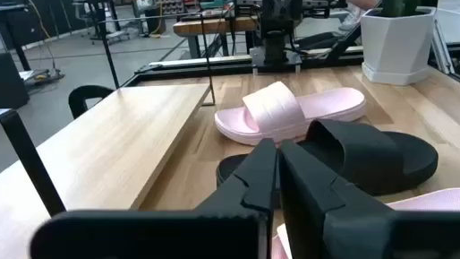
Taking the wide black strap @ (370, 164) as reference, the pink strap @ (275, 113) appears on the left side in the photo.
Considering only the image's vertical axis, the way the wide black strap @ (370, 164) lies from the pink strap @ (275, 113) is down.
